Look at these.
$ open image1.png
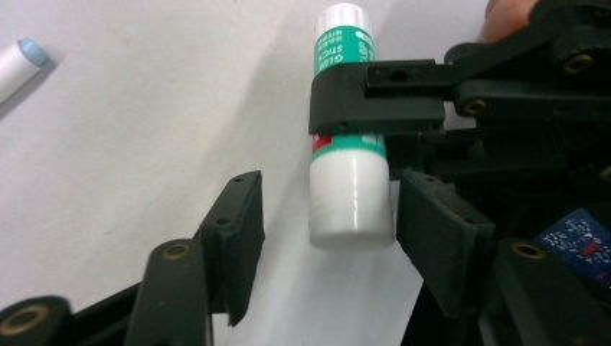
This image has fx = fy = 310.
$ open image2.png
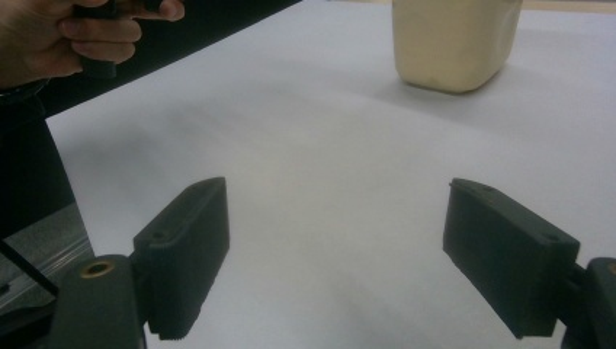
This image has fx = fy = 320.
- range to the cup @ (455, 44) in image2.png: 9.5 inches
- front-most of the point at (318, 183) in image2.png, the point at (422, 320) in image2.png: the point at (422, 320) in image2.png
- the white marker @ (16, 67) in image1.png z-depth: 5.2 inches
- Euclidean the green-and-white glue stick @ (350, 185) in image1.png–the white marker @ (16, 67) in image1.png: 5.8 inches
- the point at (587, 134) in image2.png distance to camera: 8.3 inches
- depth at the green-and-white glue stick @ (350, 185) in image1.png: 4.3 inches
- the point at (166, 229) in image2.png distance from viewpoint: 2.8 inches
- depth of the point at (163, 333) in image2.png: 2.7 inches
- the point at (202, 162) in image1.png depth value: 5.9 inches
